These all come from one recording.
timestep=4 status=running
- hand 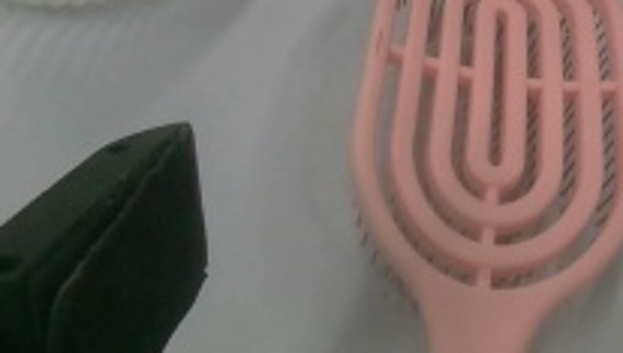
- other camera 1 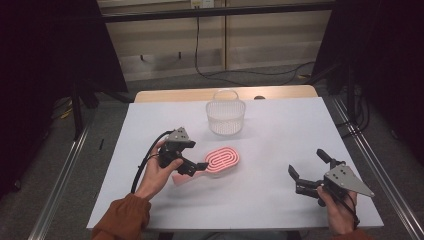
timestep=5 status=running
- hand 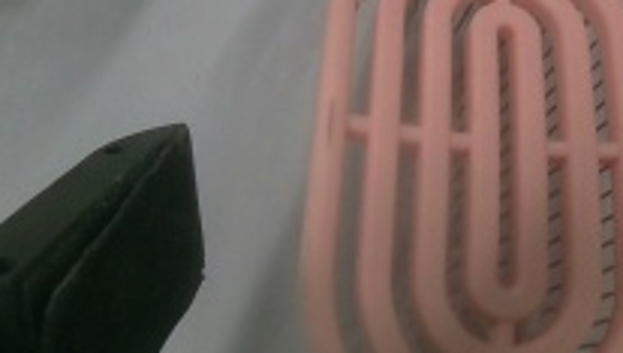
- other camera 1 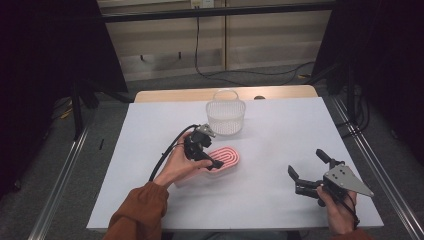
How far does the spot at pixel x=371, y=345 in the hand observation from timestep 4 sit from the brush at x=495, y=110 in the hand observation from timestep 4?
Approximately 6.7 centimetres.
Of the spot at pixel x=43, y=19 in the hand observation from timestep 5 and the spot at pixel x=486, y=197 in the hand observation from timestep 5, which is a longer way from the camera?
The spot at pixel x=43, y=19 in the hand observation from timestep 5.
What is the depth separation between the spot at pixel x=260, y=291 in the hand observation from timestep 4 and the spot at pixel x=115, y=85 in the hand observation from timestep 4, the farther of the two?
3.3 centimetres farther.
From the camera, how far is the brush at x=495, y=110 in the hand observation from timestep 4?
I'd estimate 16.4 centimetres.
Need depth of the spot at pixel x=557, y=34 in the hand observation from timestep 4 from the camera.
Roughly 17.0 centimetres.
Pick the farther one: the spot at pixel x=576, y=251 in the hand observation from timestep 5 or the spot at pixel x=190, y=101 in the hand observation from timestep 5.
The more distant is the spot at pixel x=190, y=101 in the hand observation from timestep 5.
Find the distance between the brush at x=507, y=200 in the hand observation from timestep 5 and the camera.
Around 11.7 centimetres.
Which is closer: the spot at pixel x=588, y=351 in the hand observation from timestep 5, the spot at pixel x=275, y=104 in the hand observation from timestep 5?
Closer: the spot at pixel x=588, y=351 in the hand observation from timestep 5
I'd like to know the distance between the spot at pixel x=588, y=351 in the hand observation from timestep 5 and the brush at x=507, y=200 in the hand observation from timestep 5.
It comes to 3.3 centimetres.
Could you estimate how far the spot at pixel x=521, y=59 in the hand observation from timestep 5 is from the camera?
12.0 centimetres from the camera.
